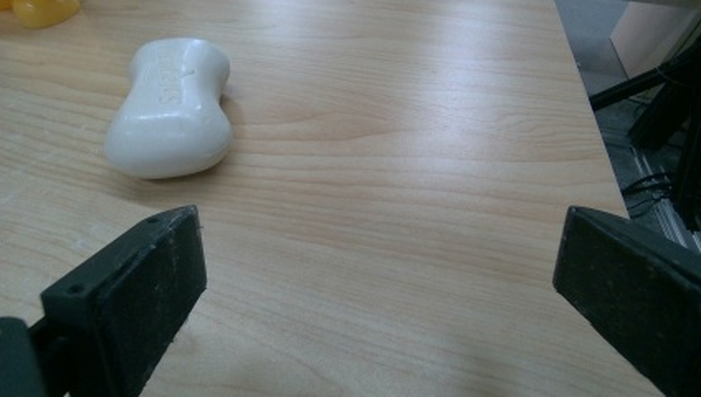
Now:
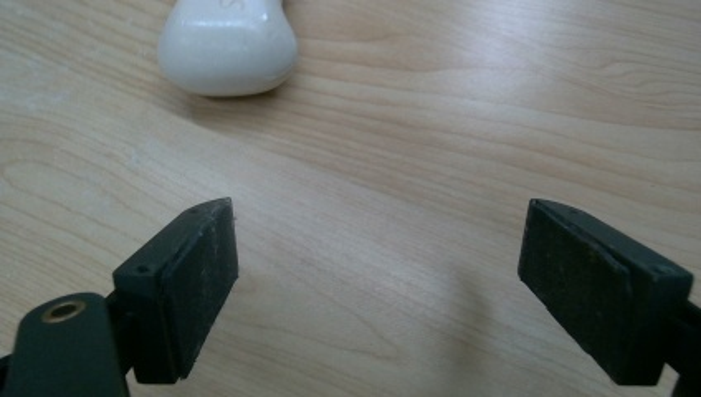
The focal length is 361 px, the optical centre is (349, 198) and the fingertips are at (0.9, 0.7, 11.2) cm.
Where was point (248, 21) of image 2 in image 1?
[184, 111]
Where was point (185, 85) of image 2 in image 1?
[130, 170]
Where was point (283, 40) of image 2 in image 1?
[216, 123]
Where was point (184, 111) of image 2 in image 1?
[131, 195]
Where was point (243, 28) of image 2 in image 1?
[180, 117]
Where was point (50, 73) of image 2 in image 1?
[3, 177]
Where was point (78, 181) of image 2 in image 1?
[20, 269]
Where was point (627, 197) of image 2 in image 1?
[537, 220]
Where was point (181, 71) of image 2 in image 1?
[125, 159]
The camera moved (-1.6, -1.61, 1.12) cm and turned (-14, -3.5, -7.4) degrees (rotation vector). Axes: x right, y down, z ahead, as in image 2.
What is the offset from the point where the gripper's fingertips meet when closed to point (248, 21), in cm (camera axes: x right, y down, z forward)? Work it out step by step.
In image 1: (184, 111)
Lens distortion: small
Without the rotation = (184, 111) rotated by (14, 3.5, 7.4) degrees = (214, -8)
Disparity in x = 214 - 248 = -34 px
Pixels from centre = 214 - 349 = -135 px
Depth = (focal length * move right - pixels from centre * move ahead) / disparity = (361 * (-1.6) - (-135) * 1.12) / (-34) = (-577.6 - (-151.2)) / (-34) = -426.4 / (-34) = 12.5 cm
Right of the camera = (x - centre x) * depth / focal length = (248 - 349) * 12.5 / 361 = -3.5 cm
Down from the camera = (y - centre y) * depth / focal length = (21 - 198) * 12.5 / 361 = -6.1 cm
From the fingertips = (right, down, depth) - fingertips = (-3.5, -6.1, 12.5) - (0.9, 0.7, 11.2) = (-4.4, -6.8, 1.3) cm
If I closed now, would that point be between the fingertips? no
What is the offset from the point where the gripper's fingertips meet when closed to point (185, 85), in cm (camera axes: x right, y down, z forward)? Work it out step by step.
In image 1: (130, 170)
Lens distortion: small
Without the rotation = (130, 170) rotated by (14, 3.5, 7.4) degrees = (159, 52)
Disparity in y = 52 - 85 = -33 px
Pixels from centre = 52 - 198 = -146 px
Depth = (focal length * move down - pixels from centre * move ahead) / disparity = (361 * (-1.61) - (-146) * 1.12) / (-33) = (-581.21 - (-163.52)) / (-33) = -417.69 / (-33) = 12.7 cm
Right of the camera = (x - centre x) * depth / focal length = (185 - 349) * 12.7 / 361 = -5.8 cm
Down from the camera = (y - centre y) * depth / focal length = (85 - 198) * 12.7 / 361 = -4.0 cm
From the fingertips = (right, down, depth) - fingertips = (-5.8, -4.0, 12.7) - (0.9, 0.7, 11.2) = (-6.7, -4.7, 1.5) cm
If I closed now, would that point be between the fingertips? no
